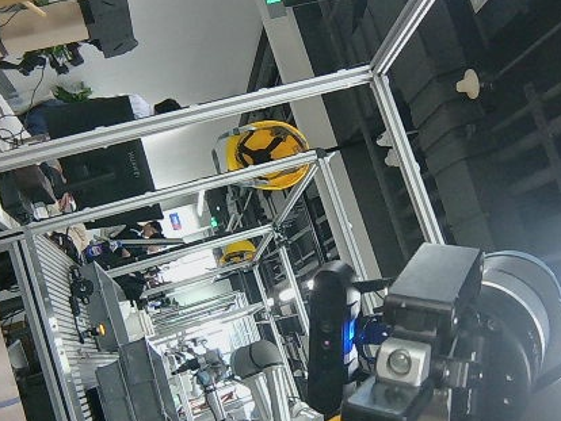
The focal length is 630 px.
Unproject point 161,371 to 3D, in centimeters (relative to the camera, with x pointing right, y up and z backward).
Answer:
(-36.8, -50.1, -194.1)

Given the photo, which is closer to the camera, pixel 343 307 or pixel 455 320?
pixel 455 320

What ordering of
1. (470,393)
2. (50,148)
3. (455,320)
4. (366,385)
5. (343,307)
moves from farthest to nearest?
(50,148) → (343,307) → (470,393) → (455,320) → (366,385)

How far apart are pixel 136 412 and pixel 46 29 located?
4.072ft

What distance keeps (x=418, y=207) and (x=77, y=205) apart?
4.618ft

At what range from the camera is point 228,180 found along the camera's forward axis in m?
1.95

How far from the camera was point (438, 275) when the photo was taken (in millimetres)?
246

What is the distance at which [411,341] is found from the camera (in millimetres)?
219

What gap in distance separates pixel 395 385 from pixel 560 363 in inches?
9.53

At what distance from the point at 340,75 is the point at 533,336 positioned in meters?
1.17

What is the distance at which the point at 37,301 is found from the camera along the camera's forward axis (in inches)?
68.26

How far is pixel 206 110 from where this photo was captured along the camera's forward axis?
137.5 centimetres

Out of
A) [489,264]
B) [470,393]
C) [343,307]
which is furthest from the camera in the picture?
[489,264]

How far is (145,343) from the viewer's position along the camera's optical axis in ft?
6.25

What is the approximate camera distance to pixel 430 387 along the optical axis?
20.6 centimetres

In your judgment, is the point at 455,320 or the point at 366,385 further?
the point at 455,320

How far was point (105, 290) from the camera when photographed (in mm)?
2377

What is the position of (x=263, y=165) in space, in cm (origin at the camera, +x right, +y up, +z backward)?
(-5.2, 13.8, -197.1)

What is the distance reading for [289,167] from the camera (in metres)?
2.03

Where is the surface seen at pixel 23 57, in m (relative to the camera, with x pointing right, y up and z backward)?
(-0.896, 0.532, -2.292)

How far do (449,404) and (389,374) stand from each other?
0.05 metres

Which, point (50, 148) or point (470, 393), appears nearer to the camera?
point (470, 393)

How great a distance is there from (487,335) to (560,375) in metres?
0.14
